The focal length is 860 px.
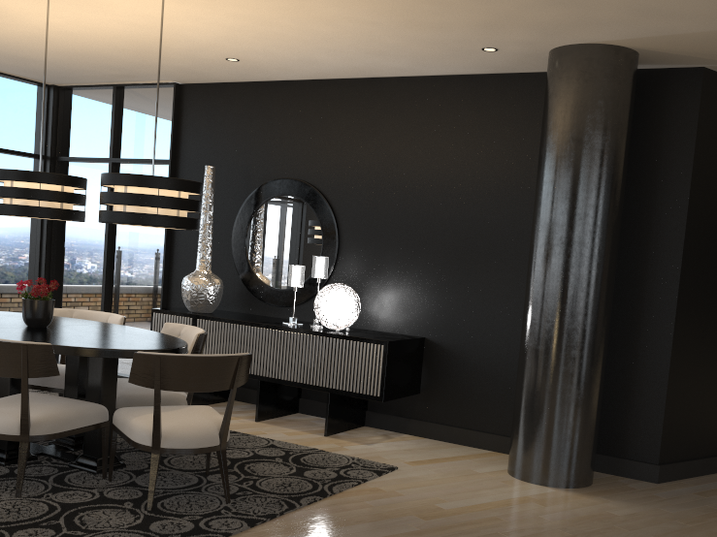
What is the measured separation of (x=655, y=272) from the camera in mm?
5689

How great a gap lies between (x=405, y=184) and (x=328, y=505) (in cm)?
288

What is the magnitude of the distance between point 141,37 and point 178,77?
54.4 inches

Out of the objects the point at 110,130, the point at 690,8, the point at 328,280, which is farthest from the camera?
the point at 110,130

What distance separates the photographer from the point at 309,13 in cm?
512

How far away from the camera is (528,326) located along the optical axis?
5.47 meters

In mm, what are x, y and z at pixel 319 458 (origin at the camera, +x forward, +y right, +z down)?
(5490, -252, 1237)

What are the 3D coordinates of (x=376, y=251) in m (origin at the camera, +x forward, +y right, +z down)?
(6.74, 0.14, -0.13)

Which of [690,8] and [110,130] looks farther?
[110,130]

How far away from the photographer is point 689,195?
5.60 meters

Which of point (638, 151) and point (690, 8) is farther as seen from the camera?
point (638, 151)

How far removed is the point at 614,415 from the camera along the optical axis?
228 inches

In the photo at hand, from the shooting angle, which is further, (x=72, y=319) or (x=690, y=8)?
(x=72, y=319)

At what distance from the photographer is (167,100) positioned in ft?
25.7

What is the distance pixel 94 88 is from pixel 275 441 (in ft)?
13.9

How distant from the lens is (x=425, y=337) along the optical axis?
6.51m

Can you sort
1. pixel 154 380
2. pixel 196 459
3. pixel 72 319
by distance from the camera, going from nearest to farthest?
pixel 154 380 → pixel 196 459 → pixel 72 319

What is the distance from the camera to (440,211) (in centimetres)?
648

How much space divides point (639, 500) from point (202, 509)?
2.68 meters

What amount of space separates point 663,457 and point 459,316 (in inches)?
68.1

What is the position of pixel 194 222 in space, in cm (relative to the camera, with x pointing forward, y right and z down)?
(462, -88, -24)

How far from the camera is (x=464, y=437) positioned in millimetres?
6307

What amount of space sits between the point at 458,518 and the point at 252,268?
3.42 m
